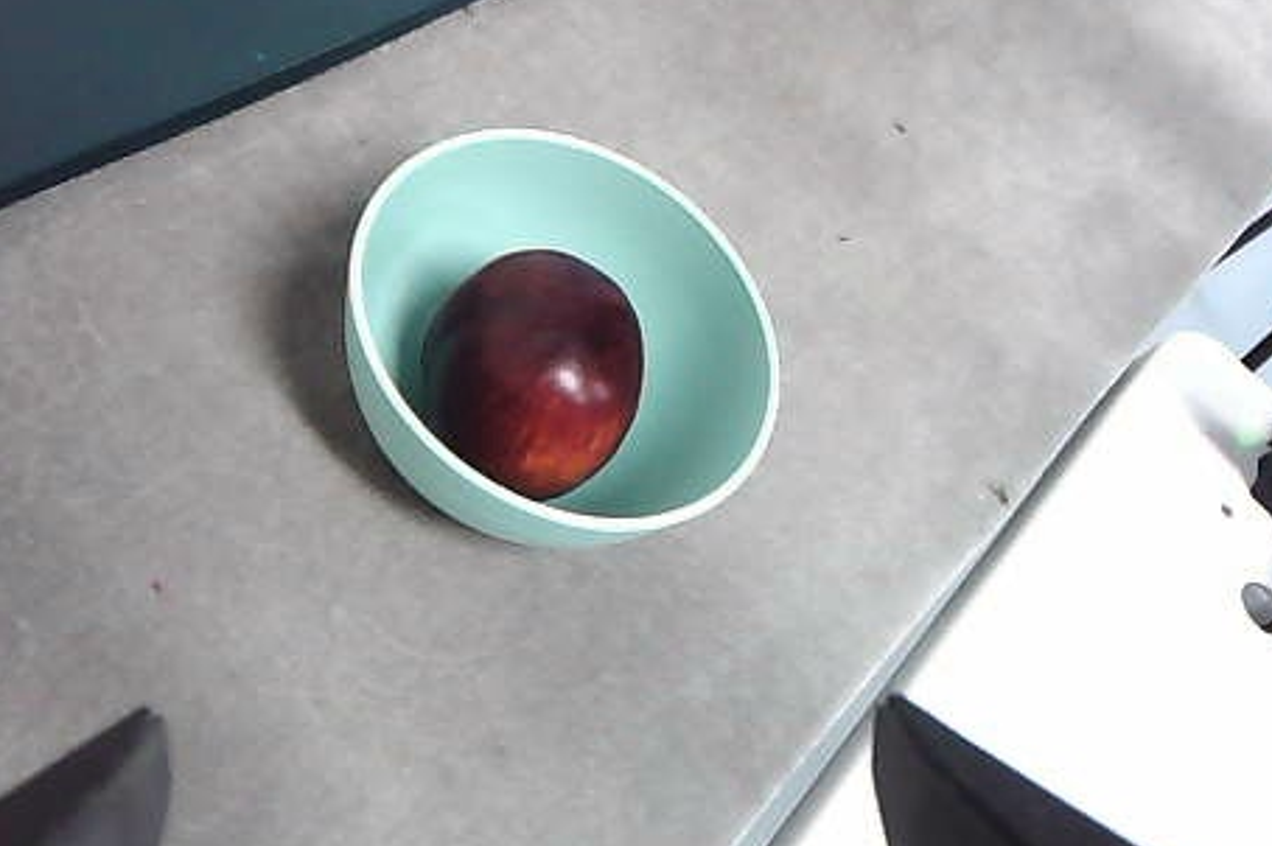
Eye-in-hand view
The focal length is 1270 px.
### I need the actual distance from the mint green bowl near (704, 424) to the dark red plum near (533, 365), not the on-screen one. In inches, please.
2.4 in

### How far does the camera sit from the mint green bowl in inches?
14.0 in

